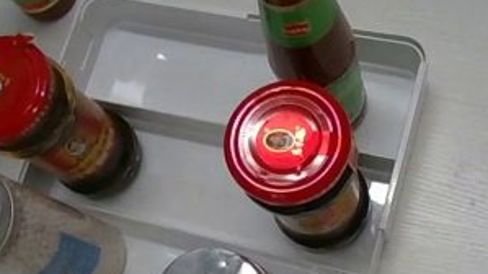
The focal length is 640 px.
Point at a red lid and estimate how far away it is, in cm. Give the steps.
Pixel: (289, 150)
Opposite edges: (230, 172), (346, 114)
Apparent size = √((346 − 230)² + (172 − 114)²) = 130 px
Physical size ≈ 6.5 cm
Distance from the camera = focal length × physical size / apparent size = 640 × 6.5 / 130 = 32.0 cm
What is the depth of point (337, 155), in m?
0.317
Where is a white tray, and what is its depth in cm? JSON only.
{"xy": [173, 69], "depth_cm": 50.4}
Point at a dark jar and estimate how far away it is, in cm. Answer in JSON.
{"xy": [15, 101], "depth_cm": 36.2}
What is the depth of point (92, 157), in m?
0.434
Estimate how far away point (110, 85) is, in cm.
51.1
